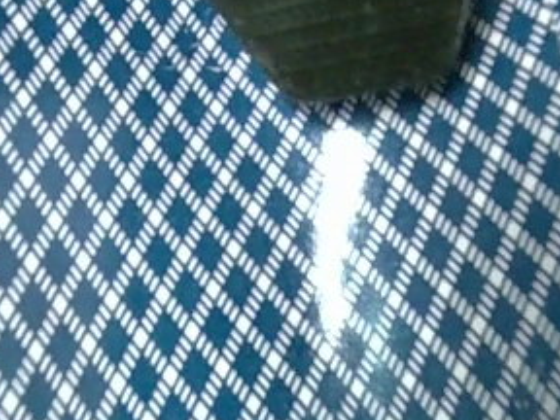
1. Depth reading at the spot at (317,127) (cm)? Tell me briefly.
About 6 centimeters from the camera.
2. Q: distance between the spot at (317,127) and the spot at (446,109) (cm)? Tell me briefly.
The distance is about 1 centimeter.
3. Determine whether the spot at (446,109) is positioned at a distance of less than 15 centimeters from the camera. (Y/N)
Y
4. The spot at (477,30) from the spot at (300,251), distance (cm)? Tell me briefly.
Close to 2 centimeters.
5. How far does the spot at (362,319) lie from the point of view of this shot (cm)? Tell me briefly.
Around 6 centimeters.
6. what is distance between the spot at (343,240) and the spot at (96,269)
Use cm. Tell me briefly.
~2 centimeters
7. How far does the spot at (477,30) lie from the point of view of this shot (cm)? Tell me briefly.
I'd estimate 6 centimeters.
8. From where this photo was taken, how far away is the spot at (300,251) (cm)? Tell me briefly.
About 6 centimeters.
